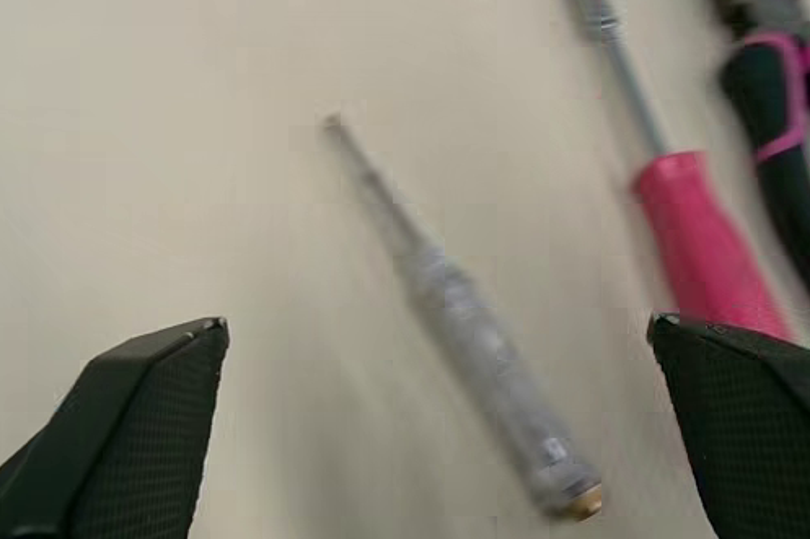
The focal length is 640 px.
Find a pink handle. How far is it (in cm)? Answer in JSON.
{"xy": [716, 282], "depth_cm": 16.8}
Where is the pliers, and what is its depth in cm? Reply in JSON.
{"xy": [789, 65], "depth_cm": 19.9}
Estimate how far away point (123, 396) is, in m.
0.068
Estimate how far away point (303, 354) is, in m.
0.168
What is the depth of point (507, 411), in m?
0.164
